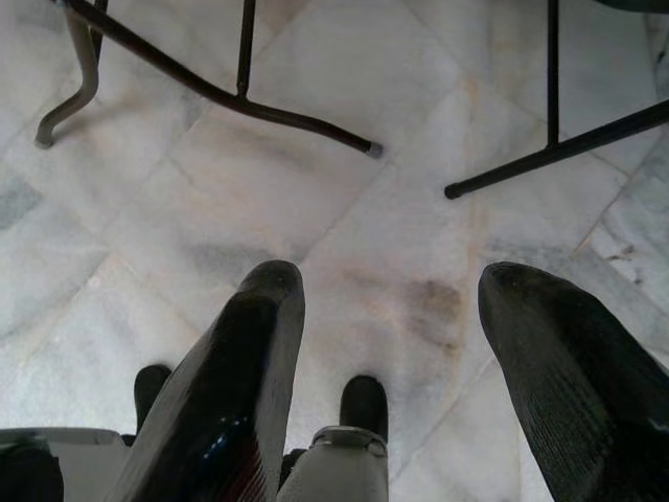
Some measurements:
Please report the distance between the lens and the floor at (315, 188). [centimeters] around 71.5 cm
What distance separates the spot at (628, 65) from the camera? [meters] around 0.729 m
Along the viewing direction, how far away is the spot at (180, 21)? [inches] around 32.6 in
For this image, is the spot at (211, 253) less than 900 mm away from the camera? yes
